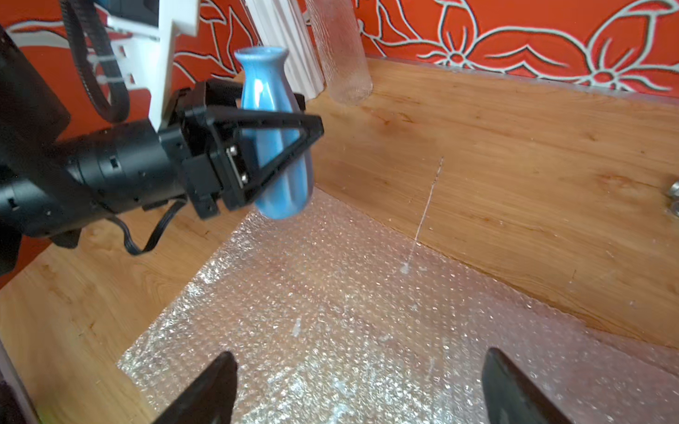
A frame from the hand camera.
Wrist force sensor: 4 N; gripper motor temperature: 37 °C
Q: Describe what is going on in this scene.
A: A black robot gripper is holding a light blue vase above a wooden surface. A sheet of clear bubble wrap is laid out on the wood below, and a red surface with a white floral pattern runs along the back.
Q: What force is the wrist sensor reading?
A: 4 N
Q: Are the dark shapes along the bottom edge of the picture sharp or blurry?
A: Blurry
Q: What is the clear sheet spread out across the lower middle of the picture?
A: A sheet of bubble wrap
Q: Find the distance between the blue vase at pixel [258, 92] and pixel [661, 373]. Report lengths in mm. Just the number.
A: 401
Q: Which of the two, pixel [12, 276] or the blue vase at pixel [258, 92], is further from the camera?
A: pixel [12, 276]
